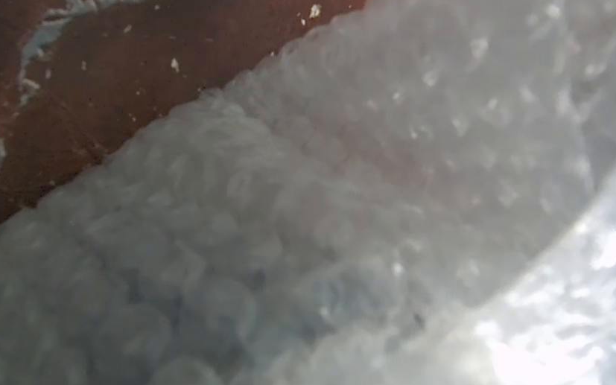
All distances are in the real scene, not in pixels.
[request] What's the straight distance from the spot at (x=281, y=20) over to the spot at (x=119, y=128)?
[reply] 6.4 cm
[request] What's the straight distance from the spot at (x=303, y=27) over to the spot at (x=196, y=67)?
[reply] 4.4 cm
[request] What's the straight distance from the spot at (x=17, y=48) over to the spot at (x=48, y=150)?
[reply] 2.4 cm
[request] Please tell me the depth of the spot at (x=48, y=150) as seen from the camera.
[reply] 11.8 cm
